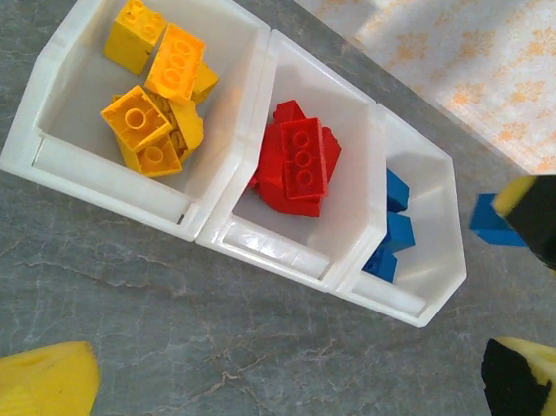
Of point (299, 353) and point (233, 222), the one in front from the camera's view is point (233, 222).
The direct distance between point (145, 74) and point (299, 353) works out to 26 cm.
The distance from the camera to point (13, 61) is 27 cm.
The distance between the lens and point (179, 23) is 31 cm.
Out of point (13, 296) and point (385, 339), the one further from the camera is point (385, 339).
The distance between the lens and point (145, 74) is 33 cm.
